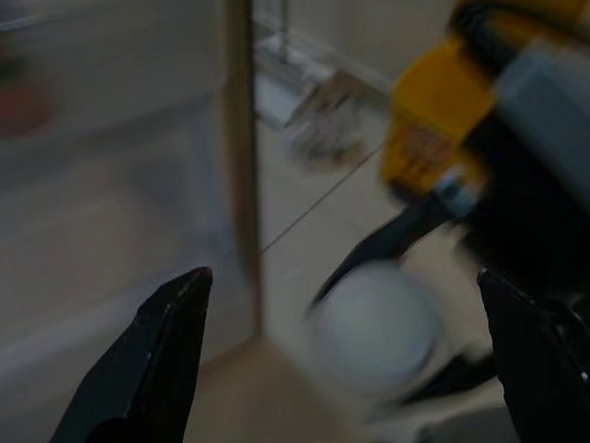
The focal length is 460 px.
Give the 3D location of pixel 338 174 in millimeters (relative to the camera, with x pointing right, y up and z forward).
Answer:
(88, 93, 907)

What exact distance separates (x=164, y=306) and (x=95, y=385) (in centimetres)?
1.8

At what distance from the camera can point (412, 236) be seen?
171 millimetres

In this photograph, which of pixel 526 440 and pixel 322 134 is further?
pixel 322 134

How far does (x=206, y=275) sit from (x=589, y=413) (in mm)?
77

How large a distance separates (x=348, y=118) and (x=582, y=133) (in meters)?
0.826

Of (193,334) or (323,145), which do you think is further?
(323,145)

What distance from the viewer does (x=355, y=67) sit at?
934 millimetres

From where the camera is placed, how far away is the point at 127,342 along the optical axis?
79 mm

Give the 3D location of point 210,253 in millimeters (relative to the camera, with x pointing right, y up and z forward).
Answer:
(-79, -30, 430)

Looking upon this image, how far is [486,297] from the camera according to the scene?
10.4cm

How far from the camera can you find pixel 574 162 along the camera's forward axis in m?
0.116

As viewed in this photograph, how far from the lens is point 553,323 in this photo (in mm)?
77

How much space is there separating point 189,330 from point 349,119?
0.868 m

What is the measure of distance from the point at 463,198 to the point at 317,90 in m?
0.794

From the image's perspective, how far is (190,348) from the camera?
3.57 inches

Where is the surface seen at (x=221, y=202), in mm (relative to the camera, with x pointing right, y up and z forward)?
(-60, 16, 377)

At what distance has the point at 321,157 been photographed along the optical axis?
909 mm

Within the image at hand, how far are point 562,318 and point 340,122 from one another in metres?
0.863

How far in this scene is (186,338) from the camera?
0.292 feet
